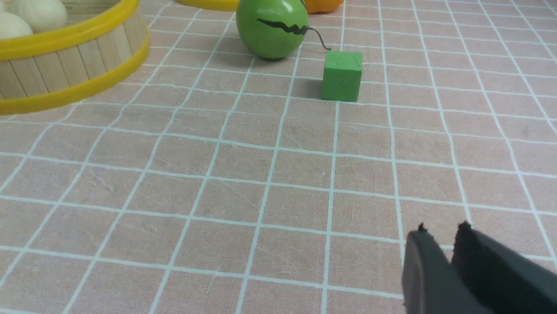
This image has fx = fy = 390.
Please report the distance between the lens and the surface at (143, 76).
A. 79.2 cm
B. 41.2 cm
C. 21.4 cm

B.

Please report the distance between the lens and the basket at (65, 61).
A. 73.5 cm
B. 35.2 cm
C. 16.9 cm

B.

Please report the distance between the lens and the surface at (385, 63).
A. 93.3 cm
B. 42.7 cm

B.

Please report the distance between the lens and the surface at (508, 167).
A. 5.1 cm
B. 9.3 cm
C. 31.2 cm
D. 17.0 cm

C.

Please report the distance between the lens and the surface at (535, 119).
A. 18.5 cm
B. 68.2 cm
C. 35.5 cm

C.

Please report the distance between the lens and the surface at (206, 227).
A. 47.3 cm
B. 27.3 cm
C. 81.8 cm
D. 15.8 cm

B.

